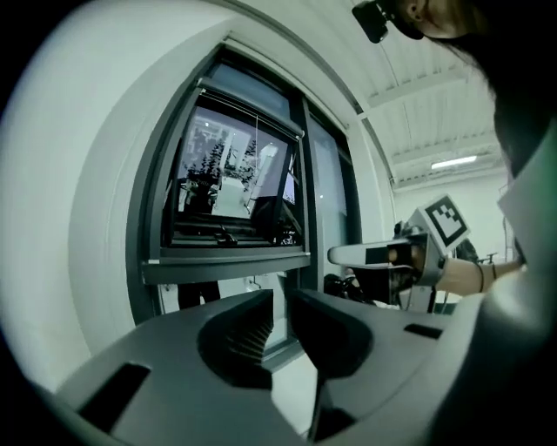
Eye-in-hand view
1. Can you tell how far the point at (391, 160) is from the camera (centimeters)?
220.8 centimeters
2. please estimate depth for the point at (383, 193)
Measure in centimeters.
188.7 centimeters
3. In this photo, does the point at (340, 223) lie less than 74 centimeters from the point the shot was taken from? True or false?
false
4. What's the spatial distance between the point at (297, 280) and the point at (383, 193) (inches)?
85.3 inches
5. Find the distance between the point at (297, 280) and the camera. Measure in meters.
0.774 meters
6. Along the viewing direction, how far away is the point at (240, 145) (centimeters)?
54.6 centimeters
